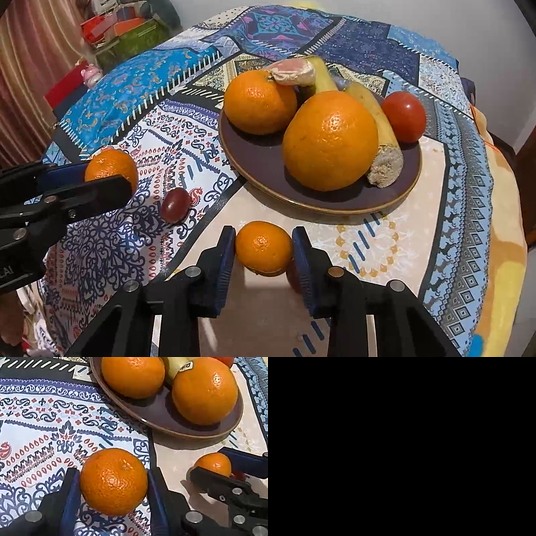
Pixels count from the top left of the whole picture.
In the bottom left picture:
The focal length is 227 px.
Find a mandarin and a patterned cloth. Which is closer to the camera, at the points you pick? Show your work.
Mandarin: at (113, 482), depth ≈ 10.5 cm
Patterned cloth: at (27, 415), depth ≈ 19.5 cm
Comparison: 10.5 < 19.5
Answer: mandarin
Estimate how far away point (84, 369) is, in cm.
24.1
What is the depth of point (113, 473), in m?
0.107
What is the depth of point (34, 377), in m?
0.220
